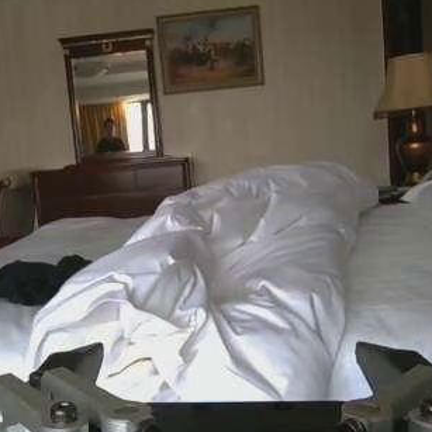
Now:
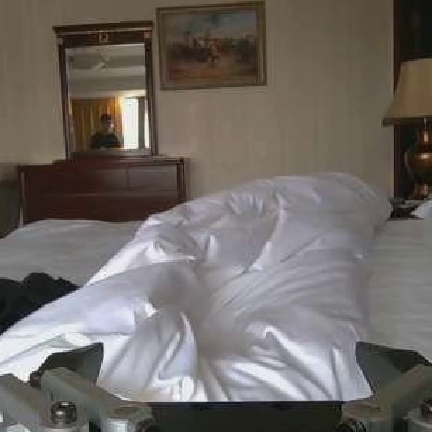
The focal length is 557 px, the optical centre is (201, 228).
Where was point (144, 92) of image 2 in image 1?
[147, 96]
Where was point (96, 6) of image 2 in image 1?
[99, 17]
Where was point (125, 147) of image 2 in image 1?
[131, 150]
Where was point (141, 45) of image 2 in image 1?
[143, 52]
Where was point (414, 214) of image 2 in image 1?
[403, 199]
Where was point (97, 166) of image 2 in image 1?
[107, 169]
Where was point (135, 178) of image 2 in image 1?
[143, 178]
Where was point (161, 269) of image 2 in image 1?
[177, 235]
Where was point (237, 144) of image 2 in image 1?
[238, 142]
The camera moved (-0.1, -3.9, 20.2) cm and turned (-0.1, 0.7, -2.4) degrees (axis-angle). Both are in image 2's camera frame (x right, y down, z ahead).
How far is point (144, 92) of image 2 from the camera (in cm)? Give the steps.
Same point in image 1: (147, 96)
Lens distortion: small
With the camera's turn undone = (147, 96) rotated by (0.1, -0.7, 2.4) degrees = (146, 93)
Disparity in x = 146 - 144 = 2 px, too small to triangulate
Depth by eye ≈ 415.8 cm
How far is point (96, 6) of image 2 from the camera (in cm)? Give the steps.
Same point in image 1: (99, 17)
Lens distortion: small
With the camera's turn undone = (99, 17) rotated by (0.1, -0.7, 2.4) degrees = (101, 11)
Disparity in x = 101 - 96 = 5 px, too small to triangulate
Depth by eye ≈ 412.4 cm
